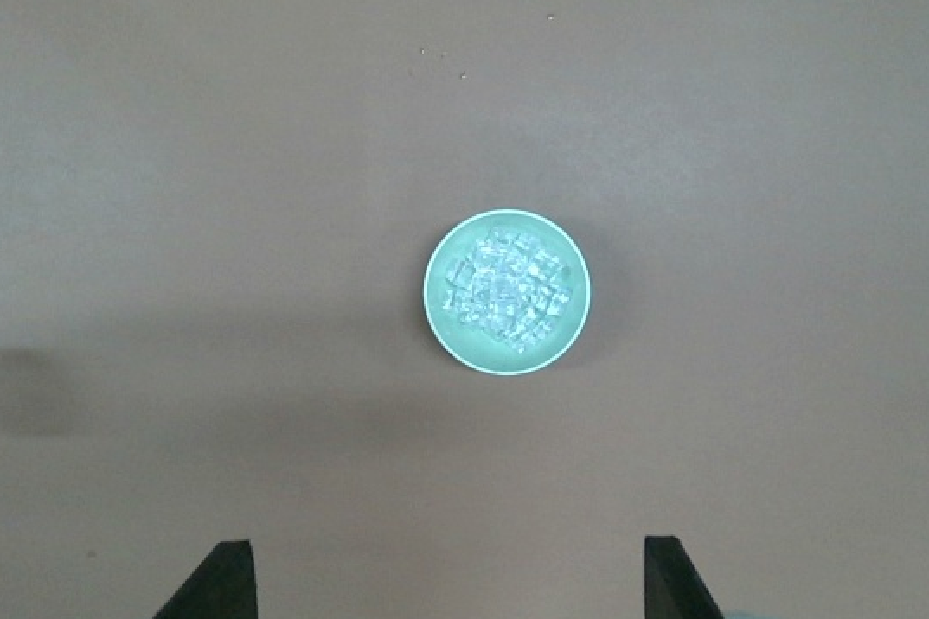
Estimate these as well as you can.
Along the approach vector, what's the offset from the TCP to the green bowl @ (480, 351)?
=> 41 cm
